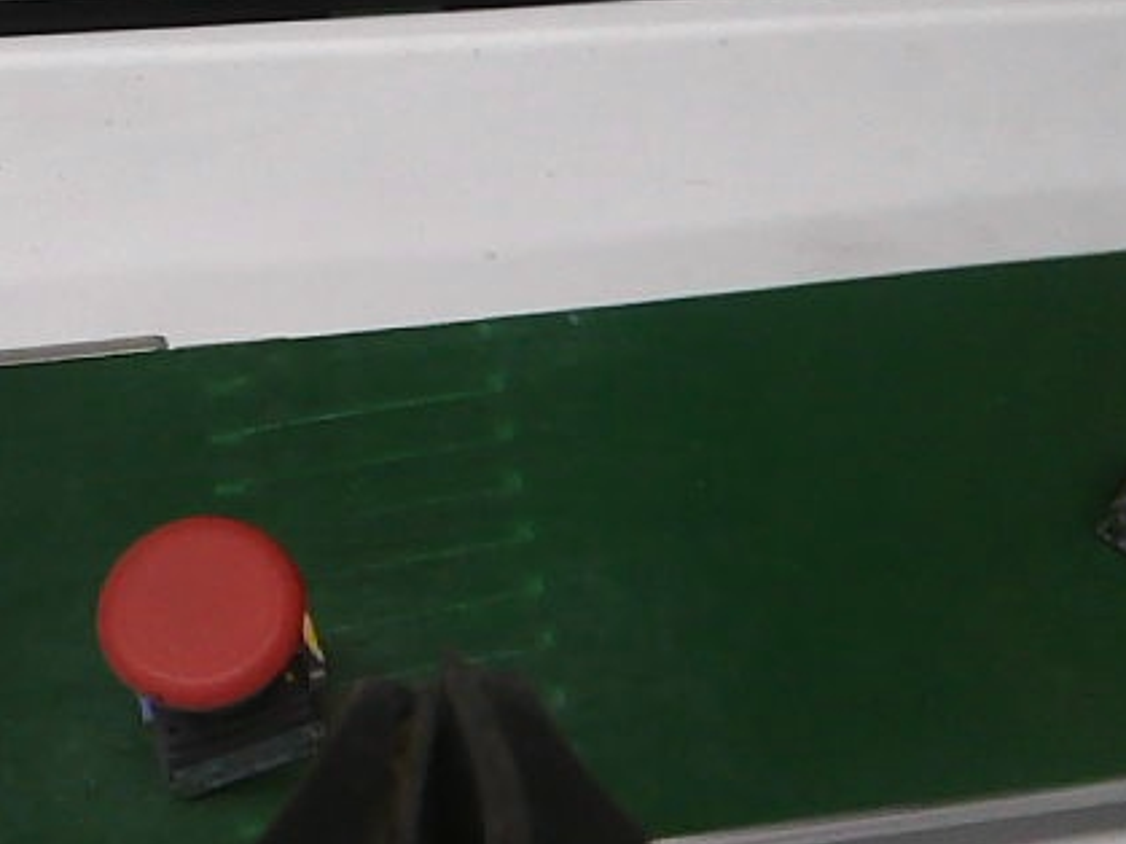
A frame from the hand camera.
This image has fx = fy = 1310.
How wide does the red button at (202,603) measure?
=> 0.041 meters.
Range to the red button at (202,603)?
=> 0.268 meters.
